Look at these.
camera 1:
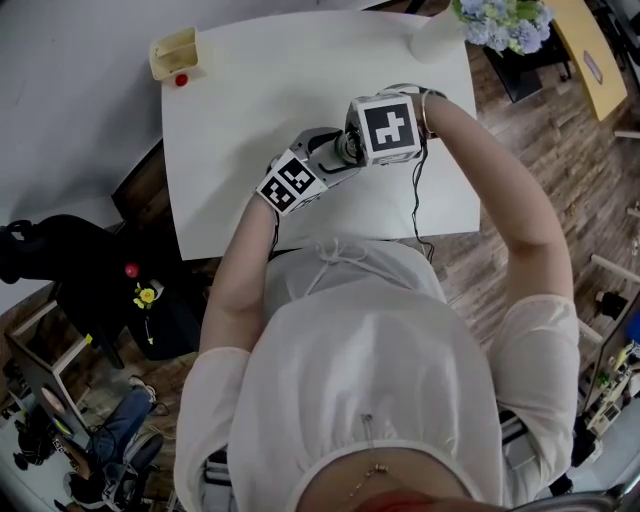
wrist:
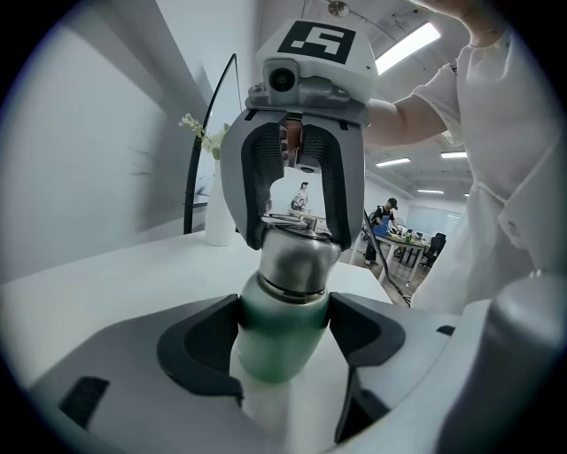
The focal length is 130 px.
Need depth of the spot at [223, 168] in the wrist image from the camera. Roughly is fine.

9 centimetres.

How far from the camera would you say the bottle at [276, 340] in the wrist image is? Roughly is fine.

9 centimetres.

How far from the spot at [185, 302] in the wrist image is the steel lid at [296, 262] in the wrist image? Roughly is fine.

19 centimetres.

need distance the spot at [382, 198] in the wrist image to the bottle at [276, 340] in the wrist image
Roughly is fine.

579 centimetres.

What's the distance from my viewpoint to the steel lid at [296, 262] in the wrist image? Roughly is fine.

9 centimetres.

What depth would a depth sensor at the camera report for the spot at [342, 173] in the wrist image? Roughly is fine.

9 centimetres.

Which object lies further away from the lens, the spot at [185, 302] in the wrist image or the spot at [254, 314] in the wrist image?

The spot at [185, 302] in the wrist image.

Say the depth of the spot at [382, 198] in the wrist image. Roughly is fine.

433 centimetres.

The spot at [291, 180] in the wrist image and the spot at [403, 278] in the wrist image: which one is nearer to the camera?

The spot at [403, 278] in the wrist image.

